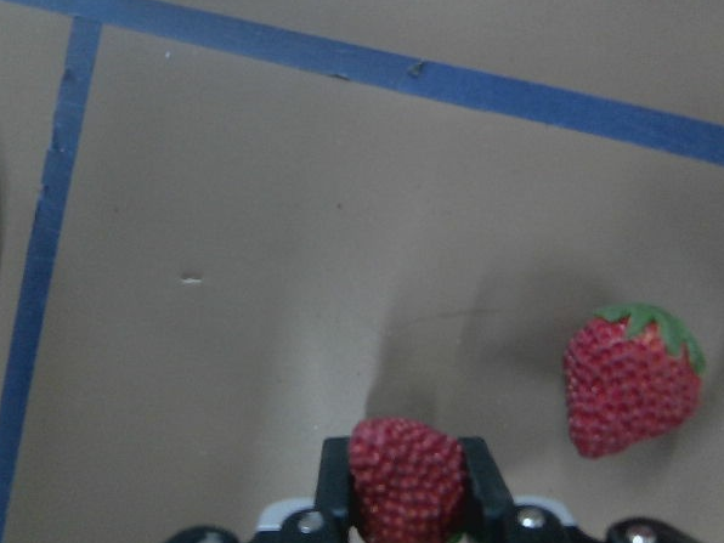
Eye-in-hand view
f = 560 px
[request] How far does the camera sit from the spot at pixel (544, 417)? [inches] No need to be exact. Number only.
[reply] 6
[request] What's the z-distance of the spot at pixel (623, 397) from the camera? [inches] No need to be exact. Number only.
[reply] 5
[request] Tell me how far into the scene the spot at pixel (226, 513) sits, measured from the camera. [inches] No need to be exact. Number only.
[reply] 7
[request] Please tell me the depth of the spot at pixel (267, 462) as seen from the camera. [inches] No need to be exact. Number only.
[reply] 7
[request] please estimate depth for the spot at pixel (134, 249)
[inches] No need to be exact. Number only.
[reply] 7
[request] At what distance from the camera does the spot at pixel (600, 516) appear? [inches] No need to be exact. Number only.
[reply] 6
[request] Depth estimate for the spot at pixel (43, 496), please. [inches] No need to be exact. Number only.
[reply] 7
